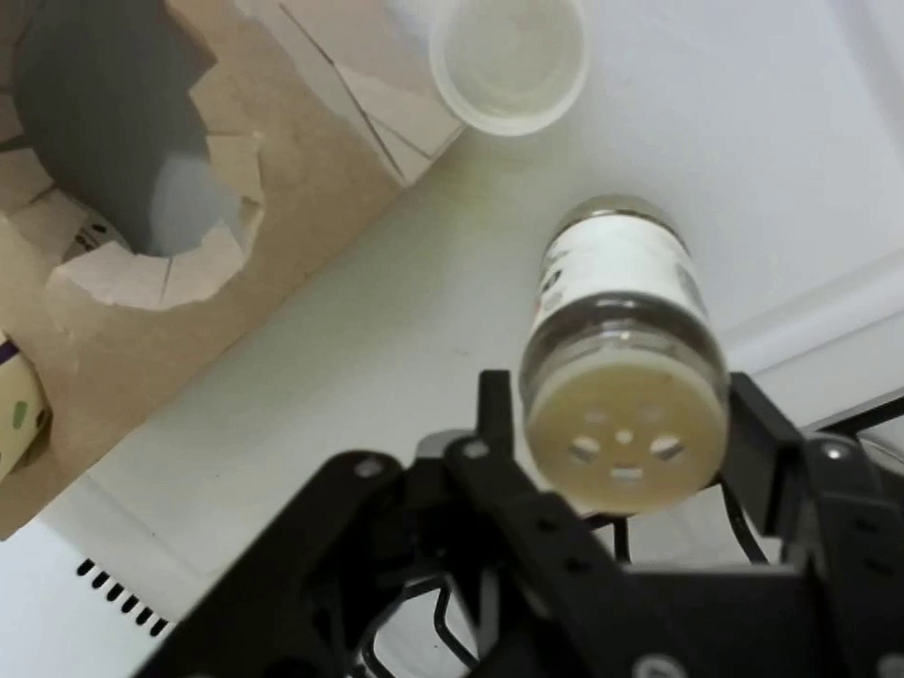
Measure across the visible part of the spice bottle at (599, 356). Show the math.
Physical size ≈ 4.5 cm
Opposite edges: (523, 356), (723, 356)
Size in pixels = 723 - 523 = 200 px
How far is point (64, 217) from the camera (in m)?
0.197
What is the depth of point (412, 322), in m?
0.263
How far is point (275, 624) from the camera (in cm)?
8.3
